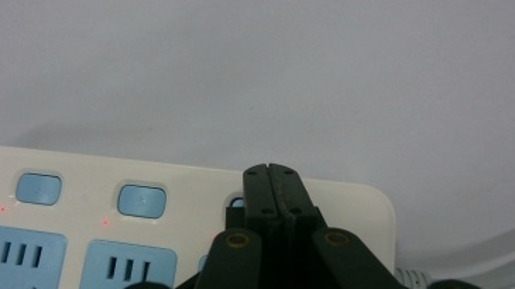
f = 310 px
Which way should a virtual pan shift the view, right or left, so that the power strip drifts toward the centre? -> Left
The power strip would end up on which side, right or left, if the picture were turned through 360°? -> Left
